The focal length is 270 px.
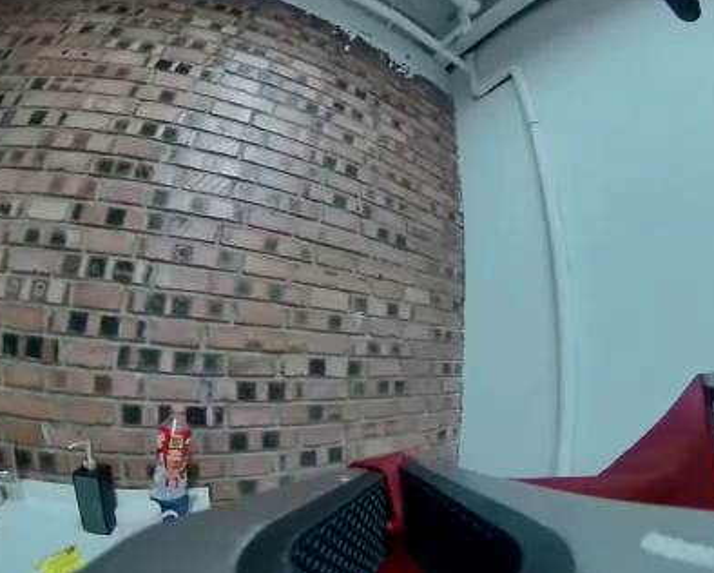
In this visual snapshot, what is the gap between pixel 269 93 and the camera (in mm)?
768

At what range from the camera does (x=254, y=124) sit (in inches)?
28.69

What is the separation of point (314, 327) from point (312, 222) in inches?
11.39

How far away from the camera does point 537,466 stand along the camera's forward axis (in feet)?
1.957

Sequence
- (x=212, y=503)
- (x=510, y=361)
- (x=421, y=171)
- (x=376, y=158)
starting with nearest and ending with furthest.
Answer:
(x=212, y=503), (x=510, y=361), (x=376, y=158), (x=421, y=171)

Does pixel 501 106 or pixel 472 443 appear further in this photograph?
pixel 501 106

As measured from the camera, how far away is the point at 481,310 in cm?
93.1

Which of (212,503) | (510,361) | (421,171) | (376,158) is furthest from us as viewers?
(421,171)

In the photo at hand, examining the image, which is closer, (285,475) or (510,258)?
(285,475)

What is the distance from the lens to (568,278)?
0.662m

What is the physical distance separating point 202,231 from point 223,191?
118 mm

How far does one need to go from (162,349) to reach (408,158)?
0.990 m

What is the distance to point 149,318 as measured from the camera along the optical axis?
0.528 meters

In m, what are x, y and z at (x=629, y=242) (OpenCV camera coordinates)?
(0.713, -0.151, 0.532)

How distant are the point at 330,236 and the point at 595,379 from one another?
2.734 feet

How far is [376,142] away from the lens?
937 millimetres

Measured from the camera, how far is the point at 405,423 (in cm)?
78.2

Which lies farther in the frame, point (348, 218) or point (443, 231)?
point (443, 231)

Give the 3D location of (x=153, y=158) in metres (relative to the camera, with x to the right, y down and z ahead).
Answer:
(-0.497, -0.325, 0.584)

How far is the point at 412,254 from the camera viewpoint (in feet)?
3.022

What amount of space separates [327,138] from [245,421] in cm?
83.8

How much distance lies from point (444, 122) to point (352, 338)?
1101 millimetres

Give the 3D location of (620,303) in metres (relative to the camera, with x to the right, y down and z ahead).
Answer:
(0.680, 0.018, 0.528)
